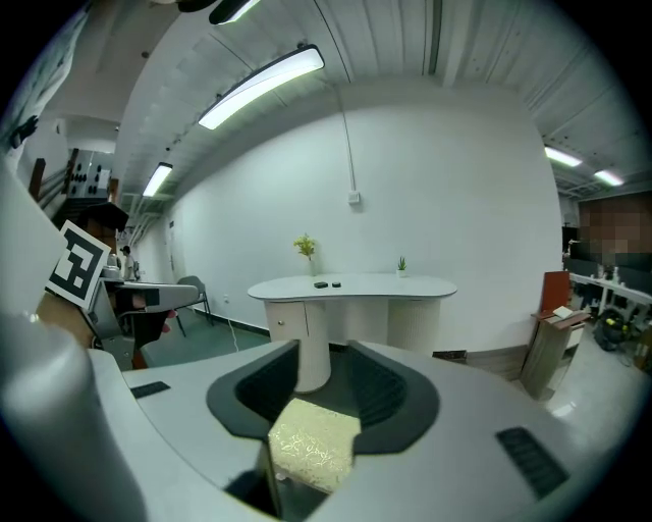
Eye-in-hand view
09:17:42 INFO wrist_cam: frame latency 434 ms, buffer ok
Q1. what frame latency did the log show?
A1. the log showed a frame latency of 434 ms.

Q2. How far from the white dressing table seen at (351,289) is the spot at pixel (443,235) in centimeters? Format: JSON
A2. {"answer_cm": 76.2}

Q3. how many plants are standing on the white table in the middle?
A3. two plants

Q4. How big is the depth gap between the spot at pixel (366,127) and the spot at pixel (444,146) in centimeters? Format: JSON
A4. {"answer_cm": 18.0}

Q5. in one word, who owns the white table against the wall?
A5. unknown

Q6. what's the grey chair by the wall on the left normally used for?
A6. sitting on

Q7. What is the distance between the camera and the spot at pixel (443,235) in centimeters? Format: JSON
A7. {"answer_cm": 89.0}

